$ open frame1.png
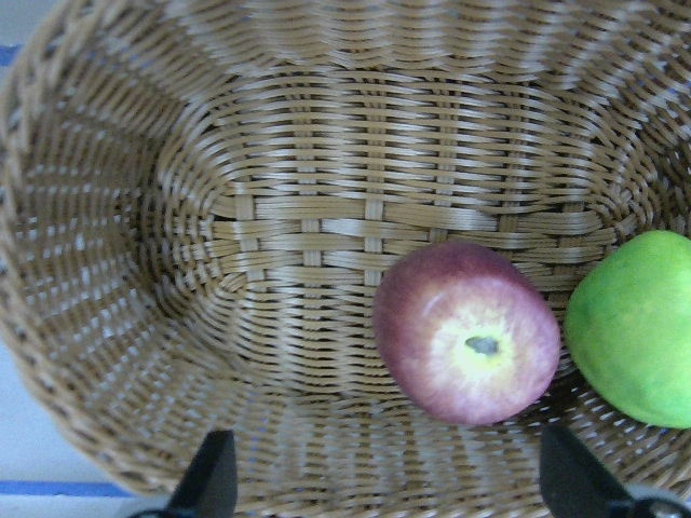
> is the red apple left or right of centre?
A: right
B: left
A: right
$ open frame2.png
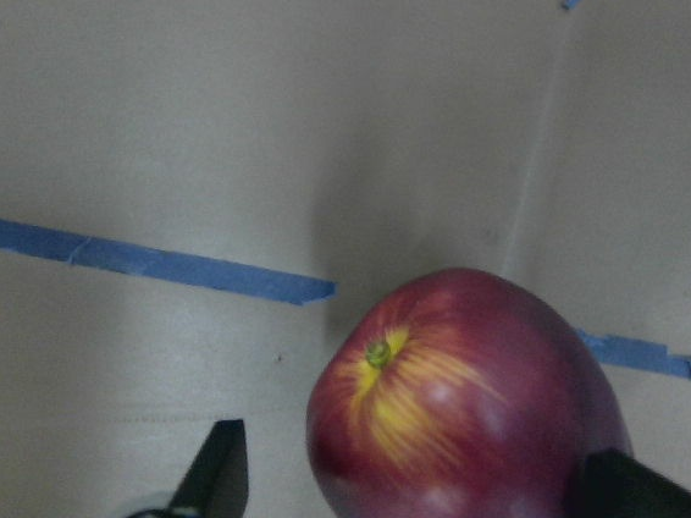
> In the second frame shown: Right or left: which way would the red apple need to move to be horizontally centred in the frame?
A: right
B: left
B: left
